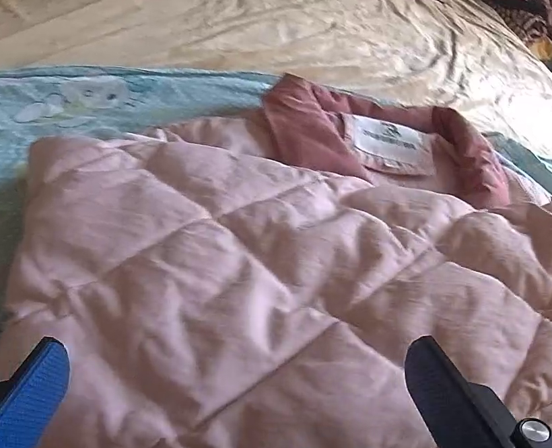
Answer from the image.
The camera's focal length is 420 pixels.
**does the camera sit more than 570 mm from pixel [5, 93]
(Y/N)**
N

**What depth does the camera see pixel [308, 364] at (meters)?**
0.143

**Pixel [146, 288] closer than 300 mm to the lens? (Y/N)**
Y

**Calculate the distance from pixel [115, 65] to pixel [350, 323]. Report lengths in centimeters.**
36.8

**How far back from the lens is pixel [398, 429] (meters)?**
0.127

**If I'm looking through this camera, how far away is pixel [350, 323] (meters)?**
0.161

